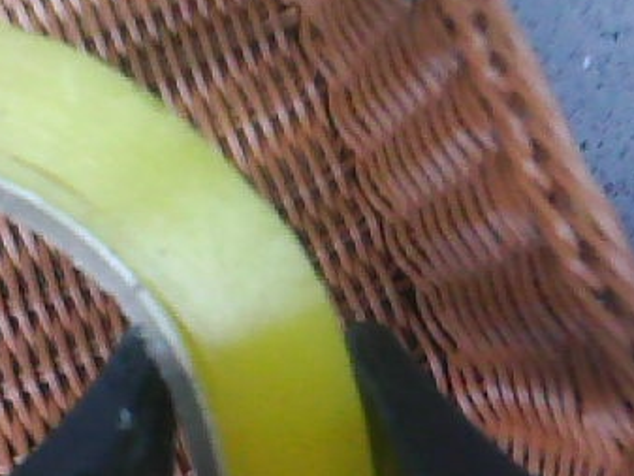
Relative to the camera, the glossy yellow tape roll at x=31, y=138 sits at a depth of 9.0 cm.
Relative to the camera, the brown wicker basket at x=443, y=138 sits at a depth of 22.3 cm.
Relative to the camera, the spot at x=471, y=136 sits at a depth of 21.7 cm.
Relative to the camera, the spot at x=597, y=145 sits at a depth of 27.0 cm.
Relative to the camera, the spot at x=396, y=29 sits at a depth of 22.5 cm.
